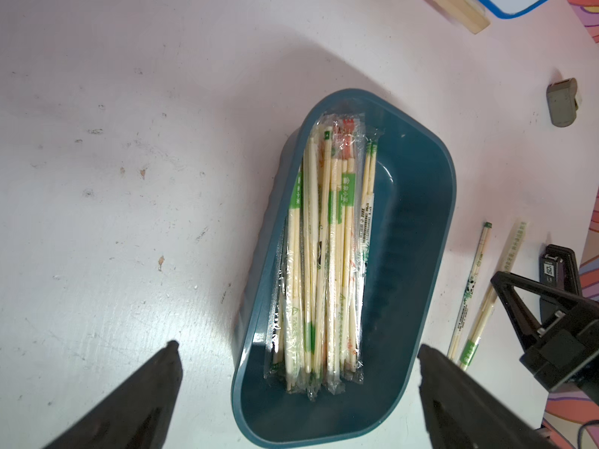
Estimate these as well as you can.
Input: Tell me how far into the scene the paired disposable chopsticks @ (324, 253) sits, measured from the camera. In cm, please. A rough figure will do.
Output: 22 cm
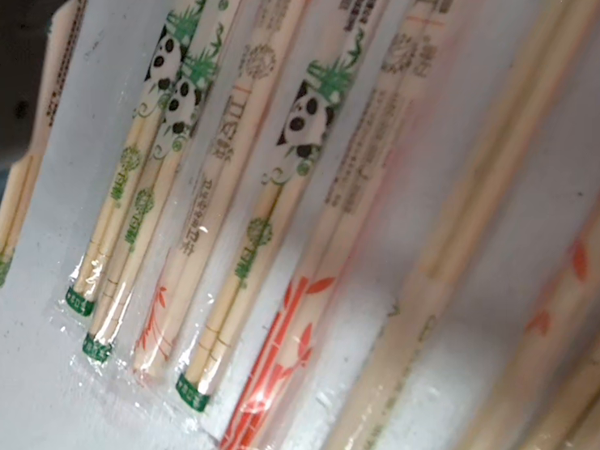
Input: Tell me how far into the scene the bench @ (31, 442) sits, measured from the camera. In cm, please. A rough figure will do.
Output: 20 cm
